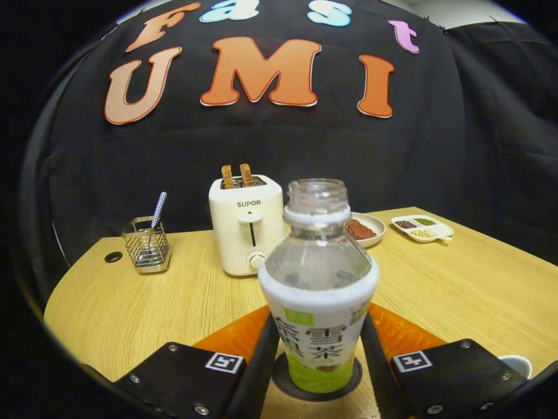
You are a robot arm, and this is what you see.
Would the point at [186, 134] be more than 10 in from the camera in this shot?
Yes.

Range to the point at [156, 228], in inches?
15.3 in.

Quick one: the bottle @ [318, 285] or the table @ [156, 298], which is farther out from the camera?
The table.

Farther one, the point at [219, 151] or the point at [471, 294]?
The point at [219, 151].

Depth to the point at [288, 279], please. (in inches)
3.5 in.

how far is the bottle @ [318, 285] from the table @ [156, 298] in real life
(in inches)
12.6 in.

